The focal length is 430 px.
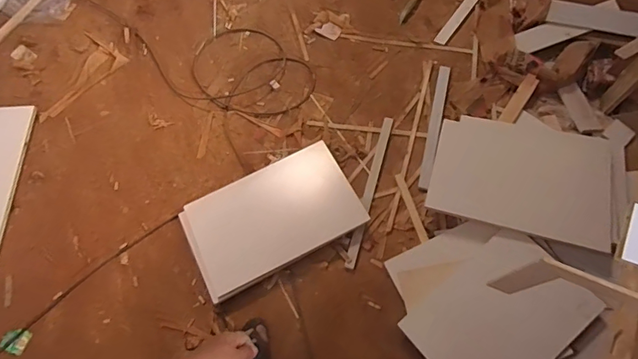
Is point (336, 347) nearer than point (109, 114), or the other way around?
point (336, 347)

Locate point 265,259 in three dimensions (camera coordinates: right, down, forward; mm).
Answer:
(-176, 261, 1399)

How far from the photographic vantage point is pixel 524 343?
1186 millimetres

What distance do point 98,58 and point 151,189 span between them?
661 mm

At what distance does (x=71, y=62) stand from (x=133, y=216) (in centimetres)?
76.3

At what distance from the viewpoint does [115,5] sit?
190.6 cm

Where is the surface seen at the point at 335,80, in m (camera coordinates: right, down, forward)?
(0.067, -0.405, 1.748)

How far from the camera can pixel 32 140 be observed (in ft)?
5.219

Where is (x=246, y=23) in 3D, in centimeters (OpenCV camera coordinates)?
(-32.0, -68.8, 188.6)

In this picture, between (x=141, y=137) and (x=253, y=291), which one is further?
(x=141, y=137)

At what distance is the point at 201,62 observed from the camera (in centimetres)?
179.0

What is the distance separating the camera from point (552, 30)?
169.3 centimetres

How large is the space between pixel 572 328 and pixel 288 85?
1.271 m

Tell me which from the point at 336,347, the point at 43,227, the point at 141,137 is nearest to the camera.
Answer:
the point at 336,347

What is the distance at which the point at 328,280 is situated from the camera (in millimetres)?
1375

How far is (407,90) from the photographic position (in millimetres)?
1680

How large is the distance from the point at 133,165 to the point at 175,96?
34.2 centimetres

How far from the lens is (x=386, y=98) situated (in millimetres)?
1674

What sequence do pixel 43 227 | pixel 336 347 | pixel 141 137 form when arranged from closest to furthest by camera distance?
1. pixel 336 347
2. pixel 43 227
3. pixel 141 137

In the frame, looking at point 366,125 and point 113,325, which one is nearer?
point 113,325

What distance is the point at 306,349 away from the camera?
1326mm

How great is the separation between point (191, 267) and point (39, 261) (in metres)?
0.500

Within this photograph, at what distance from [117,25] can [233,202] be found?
1008 millimetres
